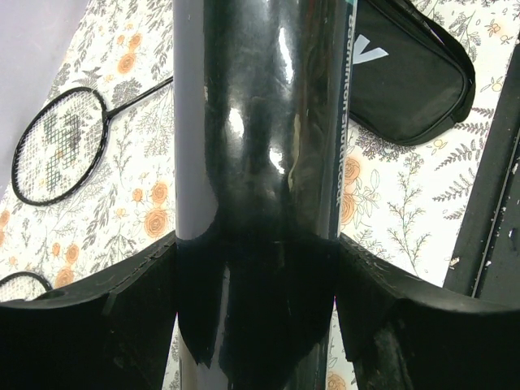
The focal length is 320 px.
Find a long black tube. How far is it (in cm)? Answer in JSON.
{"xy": [262, 65], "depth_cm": 9.2}
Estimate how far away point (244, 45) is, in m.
0.091
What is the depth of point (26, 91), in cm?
58.1
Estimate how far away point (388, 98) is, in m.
0.315
